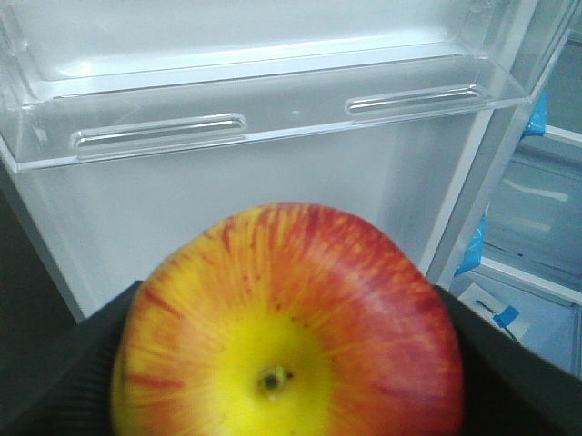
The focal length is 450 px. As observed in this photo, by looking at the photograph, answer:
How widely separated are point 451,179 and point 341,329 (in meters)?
0.362

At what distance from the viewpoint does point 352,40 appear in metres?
0.294

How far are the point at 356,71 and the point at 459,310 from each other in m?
0.204

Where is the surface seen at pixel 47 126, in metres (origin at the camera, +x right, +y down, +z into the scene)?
(-0.123, -0.042, 0.233)

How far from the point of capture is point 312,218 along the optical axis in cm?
9.3

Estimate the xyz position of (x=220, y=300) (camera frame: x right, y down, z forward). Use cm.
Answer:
(-1.3, 1.7, 8.4)

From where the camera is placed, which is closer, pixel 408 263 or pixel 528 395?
pixel 528 395

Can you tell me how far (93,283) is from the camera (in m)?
0.348

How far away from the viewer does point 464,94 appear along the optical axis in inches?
10.55

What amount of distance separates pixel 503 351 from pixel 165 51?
0.786 ft

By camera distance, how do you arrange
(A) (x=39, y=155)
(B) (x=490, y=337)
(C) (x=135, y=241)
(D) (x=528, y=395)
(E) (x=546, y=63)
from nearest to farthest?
(D) (x=528, y=395) < (B) (x=490, y=337) < (A) (x=39, y=155) < (E) (x=546, y=63) < (C) (x=135, y=241)

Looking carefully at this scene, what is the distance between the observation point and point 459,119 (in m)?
0.368

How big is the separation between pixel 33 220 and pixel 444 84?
0.904ft

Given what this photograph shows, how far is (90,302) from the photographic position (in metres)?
0.355

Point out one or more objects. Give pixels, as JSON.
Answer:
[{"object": "clear bin", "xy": [274, 119]}]

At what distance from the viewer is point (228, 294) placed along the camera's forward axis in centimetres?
8.4

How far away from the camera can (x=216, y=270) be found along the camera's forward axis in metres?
0.086

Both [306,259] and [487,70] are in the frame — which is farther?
[487,70]
